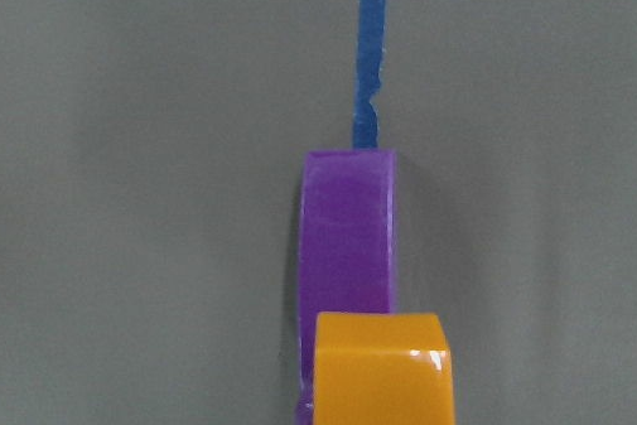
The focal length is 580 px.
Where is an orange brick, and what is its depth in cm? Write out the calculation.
Location: (381, 384)
Edges: (313, 389), (453, 389)
Apparent size = 453 - 313 = 140 px
Real size ≈ 3.1 cm
Depth = focal length × real size / apparent size = 580 × 3.1 / 140 = 12.8 cm
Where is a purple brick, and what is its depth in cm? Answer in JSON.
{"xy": [347, 240], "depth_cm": 19.0}
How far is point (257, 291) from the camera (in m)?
0.230
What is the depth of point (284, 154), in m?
0.225
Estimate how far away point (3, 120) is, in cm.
24.4
